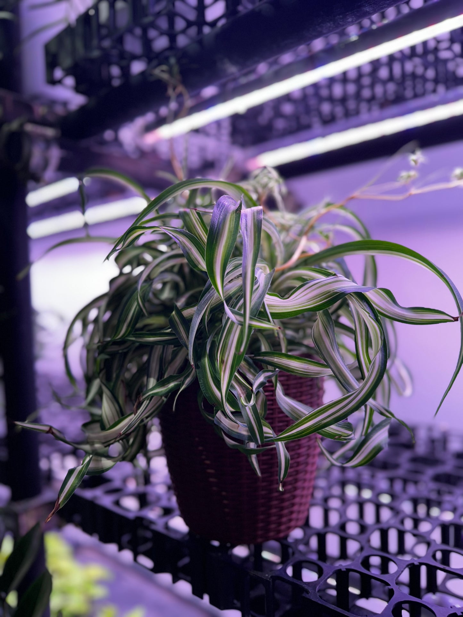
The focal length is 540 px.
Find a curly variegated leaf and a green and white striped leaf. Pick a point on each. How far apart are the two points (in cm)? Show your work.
Curly variegated leaf: at (363, 447), depth ≈ 47.0 cm
Green and white striped leaf: at (177, 191), depth ≈ 45.5 cm
Offset in the image plane ≈ 27.0 cm
Depth offset = 47.0 − 45.5 = 1.5 cm
Distance = √(offset in the image plane² + depth offset²) = √(27.0² + 1.5²) = 27.0 cm
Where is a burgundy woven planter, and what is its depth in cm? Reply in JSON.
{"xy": [232, 476], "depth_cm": 48.1}
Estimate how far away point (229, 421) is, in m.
0.422
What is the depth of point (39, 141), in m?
0.713
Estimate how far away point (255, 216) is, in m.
0.382
